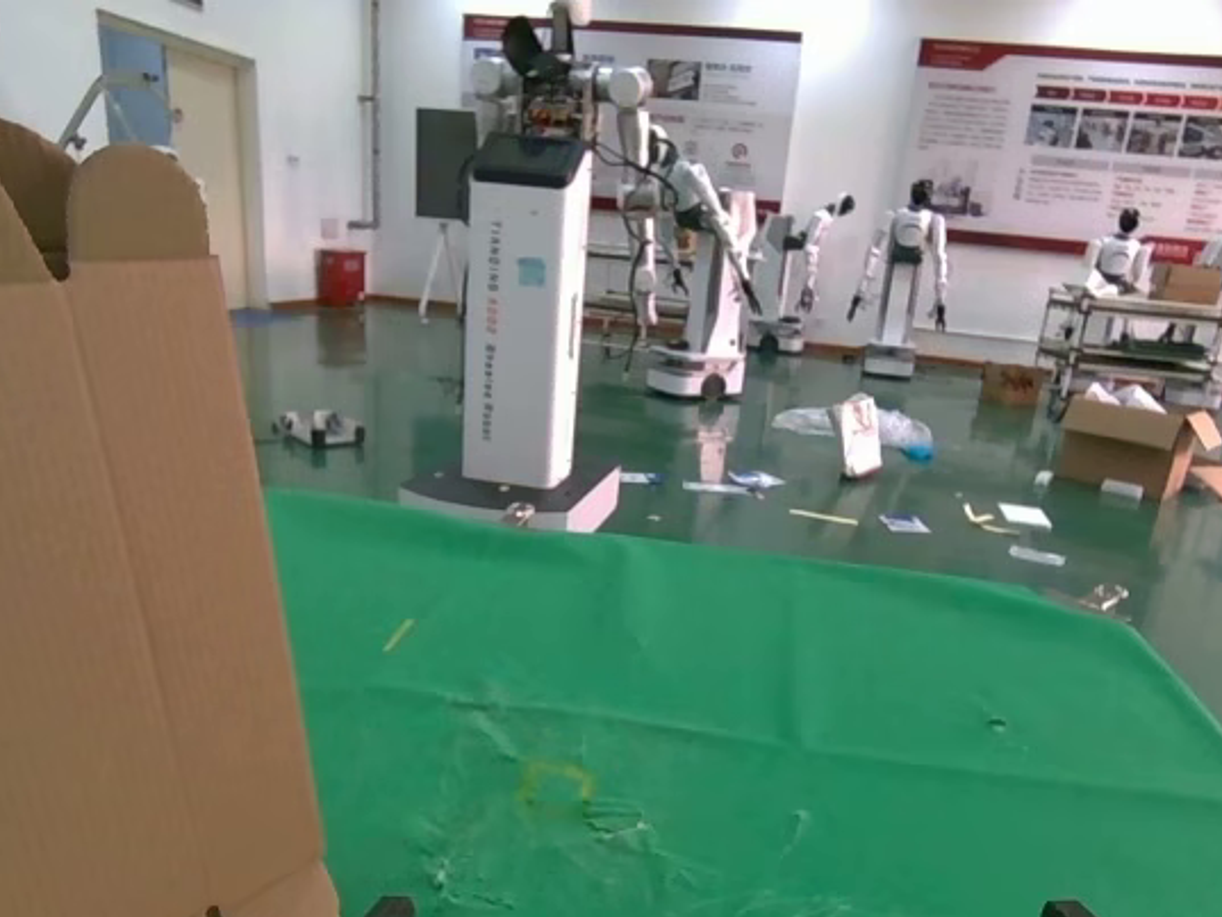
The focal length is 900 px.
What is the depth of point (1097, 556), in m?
3.322
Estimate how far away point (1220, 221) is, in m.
5.691
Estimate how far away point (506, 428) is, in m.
2.568
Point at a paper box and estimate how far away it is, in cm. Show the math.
Pixel: (1011, 385)
Endpoints: (984, 381), (1043, 388)
Span in pixels = √((1043 − 984)² + (388 − 381)²) = 59 px
Actual span ≈ 37.1 cm
Distance = focal length × actual span ÷ span in pixels = 900 × 37.1 ÷ 59 = 565.9 cm
